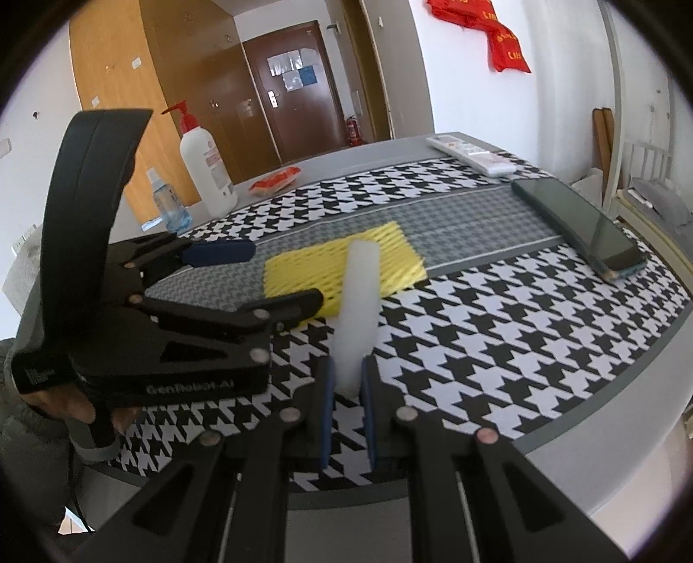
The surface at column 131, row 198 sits 1.14 m from the camera.
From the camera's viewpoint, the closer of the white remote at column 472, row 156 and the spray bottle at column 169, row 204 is the white remote.
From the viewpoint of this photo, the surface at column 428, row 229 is 0.22 m away.
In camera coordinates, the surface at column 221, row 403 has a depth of 0.14 m.
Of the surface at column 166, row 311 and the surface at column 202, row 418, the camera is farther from the surface at column 202, row 418.
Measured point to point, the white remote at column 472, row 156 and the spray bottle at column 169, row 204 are 0.47 m apart.
